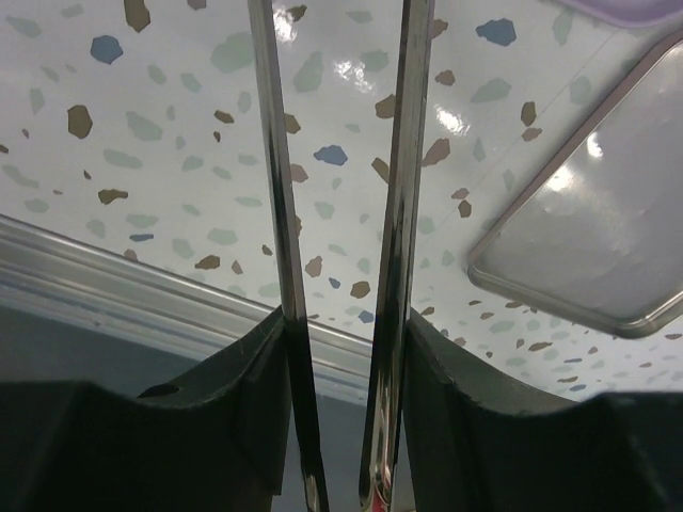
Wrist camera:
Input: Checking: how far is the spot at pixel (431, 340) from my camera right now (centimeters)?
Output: Approximately 10.7 cm
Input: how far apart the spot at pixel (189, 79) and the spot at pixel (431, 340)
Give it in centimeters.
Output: Approximately 18.2 cm
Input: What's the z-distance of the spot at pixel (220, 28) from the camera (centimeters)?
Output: Approximately 19.3 cm
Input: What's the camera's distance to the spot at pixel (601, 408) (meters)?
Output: Approximately 0.035 m
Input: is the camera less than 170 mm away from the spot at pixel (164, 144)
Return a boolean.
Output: False
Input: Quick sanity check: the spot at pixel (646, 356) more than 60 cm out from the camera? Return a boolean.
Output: False
